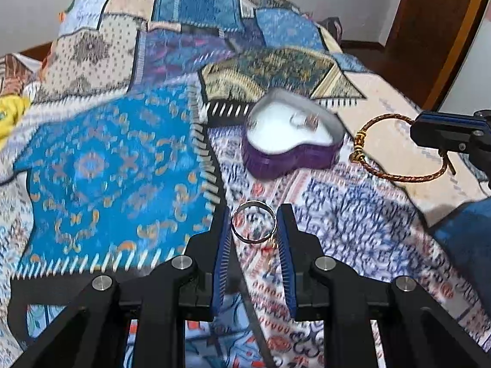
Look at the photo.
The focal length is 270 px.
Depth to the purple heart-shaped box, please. 23.9 cm
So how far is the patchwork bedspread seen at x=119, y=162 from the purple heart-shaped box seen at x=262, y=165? 14.9 cm
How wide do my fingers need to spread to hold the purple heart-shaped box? 9.8 cm
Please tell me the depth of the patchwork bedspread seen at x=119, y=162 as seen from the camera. 25.1 cm
